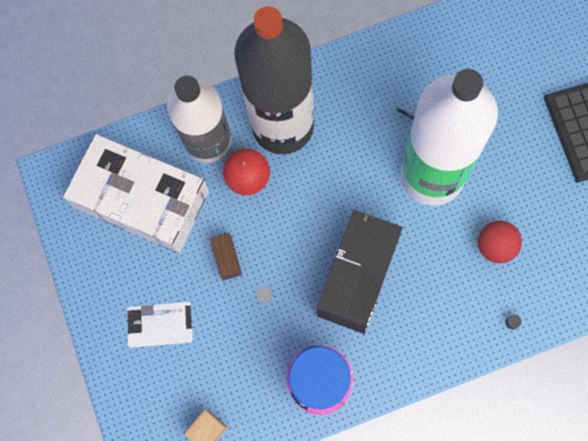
Operator: distance from camera to the bottle located at (447, 136)?
A) 58.6 inches B) 22.6 inches C) 36.4 inches D) 14.1 inches
Robot: C
Operator: Relative to the camera, is pixel (158, 49) farther off than the cap located at (513, 322)?
A) No B) Yes
Robot: B
Operator: Looking at this photo, what's the depth of the box located at (136, 193)?
A) 44.0 inches B) 23.6 inches
Robot: A
